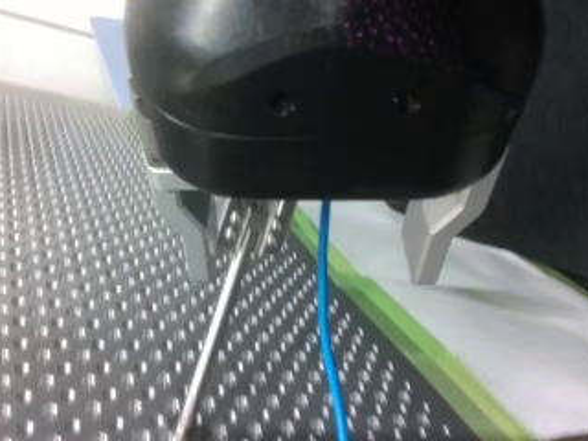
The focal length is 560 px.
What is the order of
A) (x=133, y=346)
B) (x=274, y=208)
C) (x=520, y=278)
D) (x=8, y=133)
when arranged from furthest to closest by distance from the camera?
1. (x=520, y=278)
2. (x=8, y=133)
3. (x=133, y=346)
4. (x=274, y=208)

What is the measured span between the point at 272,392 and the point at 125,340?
0.298 ft

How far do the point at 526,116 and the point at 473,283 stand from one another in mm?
316

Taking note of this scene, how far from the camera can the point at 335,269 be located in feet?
1.74

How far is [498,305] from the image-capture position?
0.61m

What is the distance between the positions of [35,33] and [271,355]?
3.324 ft

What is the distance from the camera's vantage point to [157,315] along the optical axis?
1.170 ft

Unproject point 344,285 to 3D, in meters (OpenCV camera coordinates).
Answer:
(0.045, 0.059, 0.500)

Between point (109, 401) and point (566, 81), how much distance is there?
761 millimetres

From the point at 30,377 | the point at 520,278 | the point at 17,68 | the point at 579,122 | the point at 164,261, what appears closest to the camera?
the point at 30,377

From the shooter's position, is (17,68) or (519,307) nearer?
(519,307)

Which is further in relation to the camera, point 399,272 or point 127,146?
point 127,146

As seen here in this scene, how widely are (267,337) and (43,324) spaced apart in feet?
0.47

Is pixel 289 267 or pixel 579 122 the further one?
pixel 579 122

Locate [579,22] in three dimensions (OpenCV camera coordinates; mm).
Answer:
(388, -268, 785)

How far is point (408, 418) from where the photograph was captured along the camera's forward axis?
0.35m

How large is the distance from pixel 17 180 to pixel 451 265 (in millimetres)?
490

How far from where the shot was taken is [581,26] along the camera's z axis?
785mm

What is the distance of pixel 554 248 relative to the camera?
836 mm

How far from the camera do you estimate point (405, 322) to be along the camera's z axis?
1.550 feet

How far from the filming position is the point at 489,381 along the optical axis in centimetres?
42.9

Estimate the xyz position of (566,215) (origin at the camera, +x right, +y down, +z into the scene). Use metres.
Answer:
(0.392, -0.006, 0.822)

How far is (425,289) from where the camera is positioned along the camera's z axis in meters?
0.57
